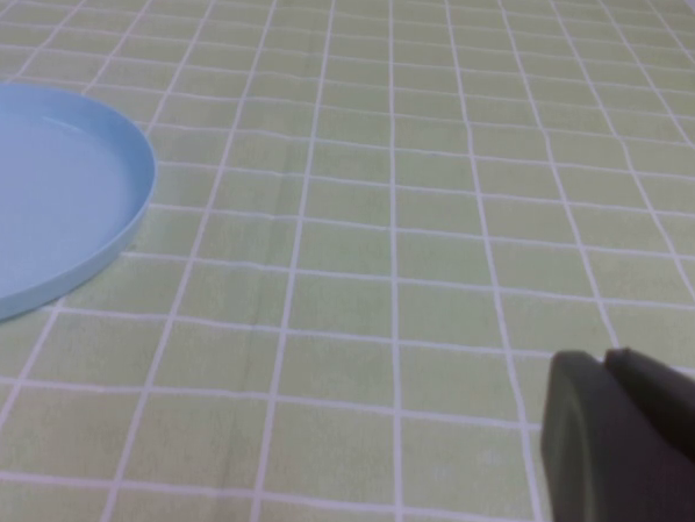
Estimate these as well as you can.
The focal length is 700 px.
Question: Give the pixel coordinates of a blue plate. Format: JSON
Answer: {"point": [37, 204]}

Question: Depth reading at point (504,421)? Report lengths in centimetres. Format: JSON
Answer: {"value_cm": 29.8}

